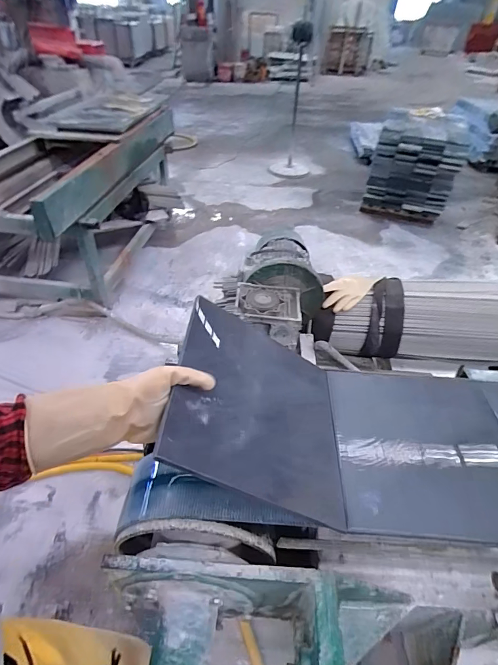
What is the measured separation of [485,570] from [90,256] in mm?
1609

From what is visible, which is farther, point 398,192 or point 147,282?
point 398,192

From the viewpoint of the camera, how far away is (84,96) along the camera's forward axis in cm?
184.5

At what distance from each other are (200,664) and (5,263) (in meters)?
1.904

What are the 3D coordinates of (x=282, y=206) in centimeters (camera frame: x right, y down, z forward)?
(24.6, -93.3, 274.9)

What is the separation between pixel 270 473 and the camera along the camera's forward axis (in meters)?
0.493

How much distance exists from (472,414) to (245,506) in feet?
1.483

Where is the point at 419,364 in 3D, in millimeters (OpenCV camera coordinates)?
(502, 93, 1088)

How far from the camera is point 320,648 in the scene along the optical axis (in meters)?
0.464

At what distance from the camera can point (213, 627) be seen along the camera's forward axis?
0.543 m

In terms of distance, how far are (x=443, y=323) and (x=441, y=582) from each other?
613 millimetres

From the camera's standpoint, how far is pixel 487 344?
0.982m

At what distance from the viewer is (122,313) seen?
1806 millimetres

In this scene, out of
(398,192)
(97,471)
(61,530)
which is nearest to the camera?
(61,530)

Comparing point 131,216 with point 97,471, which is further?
point 131,216

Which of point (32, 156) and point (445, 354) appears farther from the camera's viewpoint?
point (32, 156)

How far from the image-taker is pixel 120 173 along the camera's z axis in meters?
1.551

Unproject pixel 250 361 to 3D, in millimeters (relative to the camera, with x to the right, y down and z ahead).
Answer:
(3, 48, 615)

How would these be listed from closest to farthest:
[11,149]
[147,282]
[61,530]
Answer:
[61,530]
[11,149]
[147,282]

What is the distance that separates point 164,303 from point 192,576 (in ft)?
5.130

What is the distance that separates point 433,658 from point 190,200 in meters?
2.345

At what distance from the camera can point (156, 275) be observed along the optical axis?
82.95 inches

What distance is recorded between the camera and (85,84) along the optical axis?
6.048 ft
